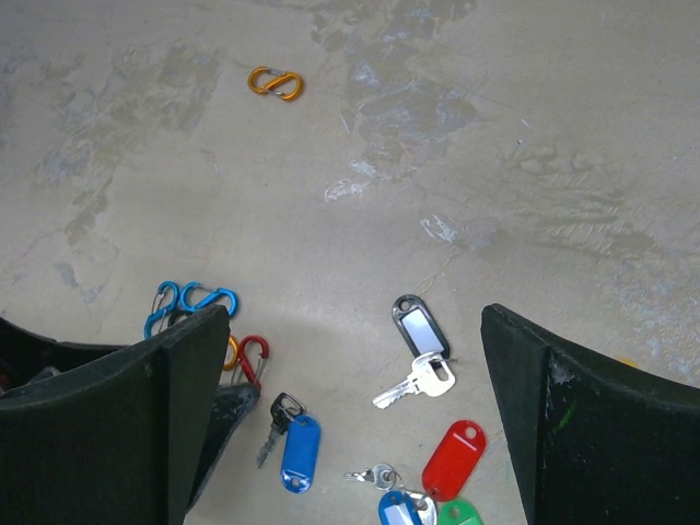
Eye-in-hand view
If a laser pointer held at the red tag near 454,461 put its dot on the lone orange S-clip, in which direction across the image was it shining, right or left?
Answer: Left.
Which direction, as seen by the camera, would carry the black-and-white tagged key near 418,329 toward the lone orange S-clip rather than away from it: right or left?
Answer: Left.
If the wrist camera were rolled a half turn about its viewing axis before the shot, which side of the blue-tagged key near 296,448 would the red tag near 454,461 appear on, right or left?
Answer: Left.
